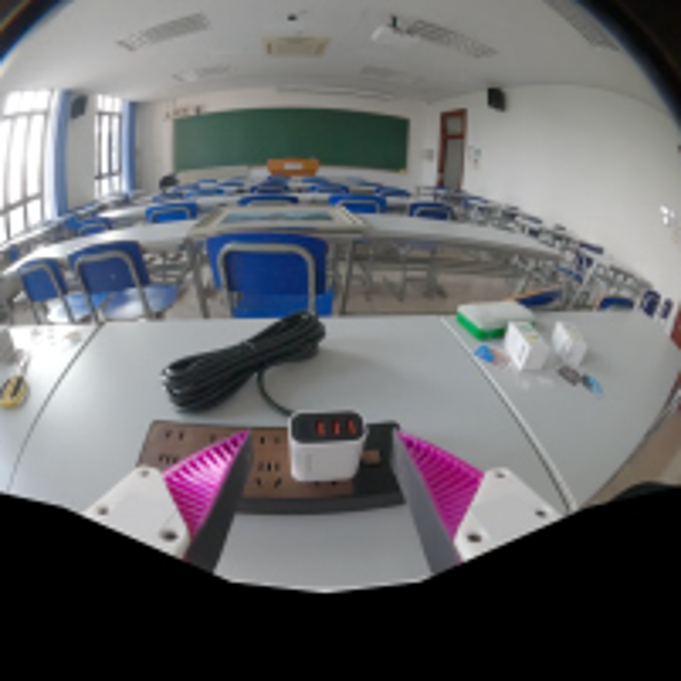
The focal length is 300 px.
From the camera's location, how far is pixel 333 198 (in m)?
1.790

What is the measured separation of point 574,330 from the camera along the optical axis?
1.325 feet

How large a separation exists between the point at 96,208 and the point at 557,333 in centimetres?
478.5

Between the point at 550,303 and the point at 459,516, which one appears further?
the point at 550,303

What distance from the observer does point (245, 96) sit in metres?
4.613

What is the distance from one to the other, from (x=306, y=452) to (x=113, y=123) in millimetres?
7380

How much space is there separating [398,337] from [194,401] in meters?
0.295

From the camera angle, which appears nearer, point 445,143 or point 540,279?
point 540,279

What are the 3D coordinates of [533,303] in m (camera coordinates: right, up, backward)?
(0.451, 0.079, -0.578)

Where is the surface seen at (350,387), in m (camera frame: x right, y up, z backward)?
(0.012, -0.055, -0.340)

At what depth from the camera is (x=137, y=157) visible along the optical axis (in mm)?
4700

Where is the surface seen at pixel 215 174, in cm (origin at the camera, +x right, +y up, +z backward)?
(-279.3, 371.4, -547.2)

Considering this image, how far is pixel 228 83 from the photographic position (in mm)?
3982

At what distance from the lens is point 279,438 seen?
23.2 cm

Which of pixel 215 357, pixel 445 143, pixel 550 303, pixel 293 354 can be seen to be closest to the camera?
pixel 215 357

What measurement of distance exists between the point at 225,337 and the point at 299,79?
262.35 inches

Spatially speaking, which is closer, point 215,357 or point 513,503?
point 513,503

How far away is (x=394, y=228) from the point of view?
1.070 metres

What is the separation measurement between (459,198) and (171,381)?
532.4 cm

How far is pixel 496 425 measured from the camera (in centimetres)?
29.6

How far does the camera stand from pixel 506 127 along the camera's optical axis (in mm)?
3423

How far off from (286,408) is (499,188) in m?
5.510

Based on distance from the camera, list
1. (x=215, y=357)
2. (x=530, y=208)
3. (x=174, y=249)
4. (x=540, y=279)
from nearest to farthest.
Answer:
(x=215, y=357), (x=174, y=249), (x=540, y=279), (x=530, y=208)
